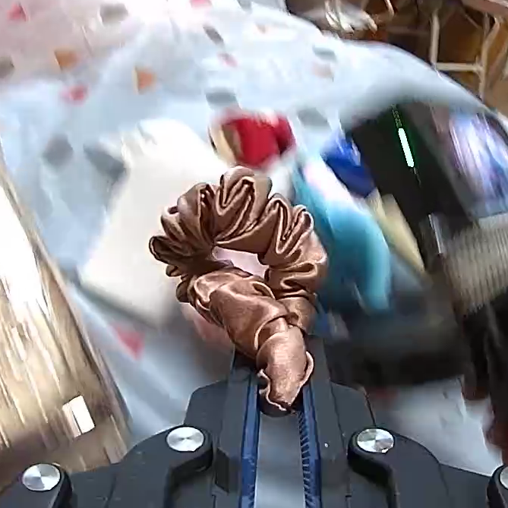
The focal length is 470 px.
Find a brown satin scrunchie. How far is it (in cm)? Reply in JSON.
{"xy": [263, 316], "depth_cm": 10.8}
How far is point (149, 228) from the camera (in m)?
0.28
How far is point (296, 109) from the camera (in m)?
0.47
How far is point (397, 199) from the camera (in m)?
0.15
